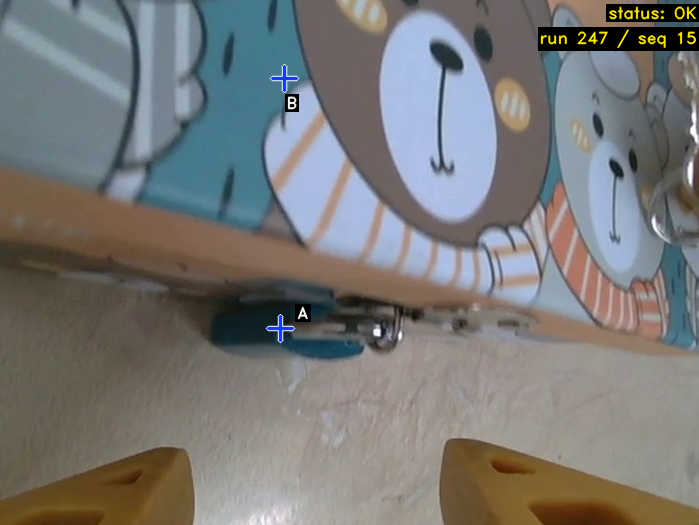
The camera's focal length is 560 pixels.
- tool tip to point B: 0.065 m
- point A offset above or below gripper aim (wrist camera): up 0.013 m
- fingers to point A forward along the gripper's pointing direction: 0.023 m
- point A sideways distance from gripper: left 0.006 m
